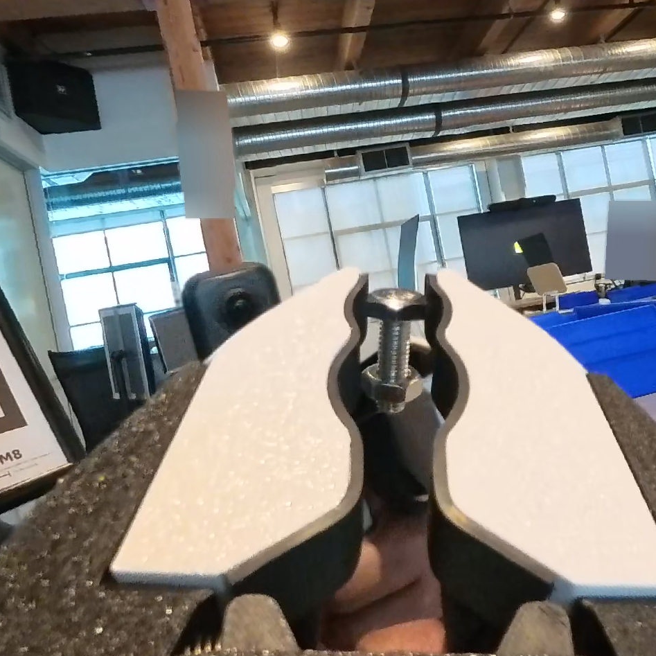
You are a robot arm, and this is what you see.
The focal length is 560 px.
d(the surface at (350,422), the surface at (375,569)): 4.9 in
the surface at (49,303)–the surface at (114,140) distance: 52.5 in
the surface at (350,422) range from camera: 3.3 in
camera proximity the surface at (49,303) vs the surface at (8,5): the surface at (8,5)
